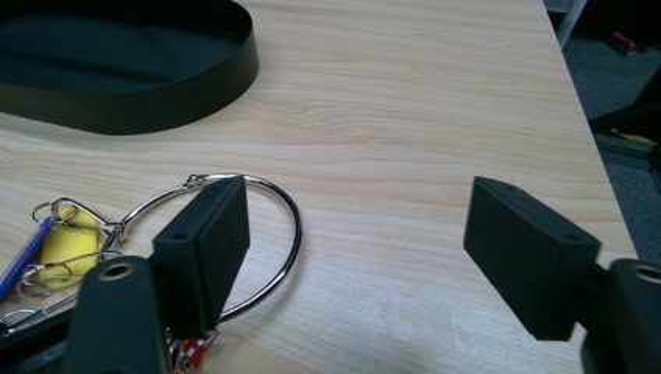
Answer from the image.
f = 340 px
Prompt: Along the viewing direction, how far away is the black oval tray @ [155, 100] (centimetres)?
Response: It's roughly 19.8 centimetres from the lens.

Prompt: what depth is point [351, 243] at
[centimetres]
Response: It's about 15.7 centimetres away.

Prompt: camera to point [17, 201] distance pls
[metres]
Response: Roughly 0.176 metres from the viewpoint.

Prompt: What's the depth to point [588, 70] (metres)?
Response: About 1.431 metres.

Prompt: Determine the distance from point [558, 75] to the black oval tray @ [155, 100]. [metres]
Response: That's roughly 0.286 metres.

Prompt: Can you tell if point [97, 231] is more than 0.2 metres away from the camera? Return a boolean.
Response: False

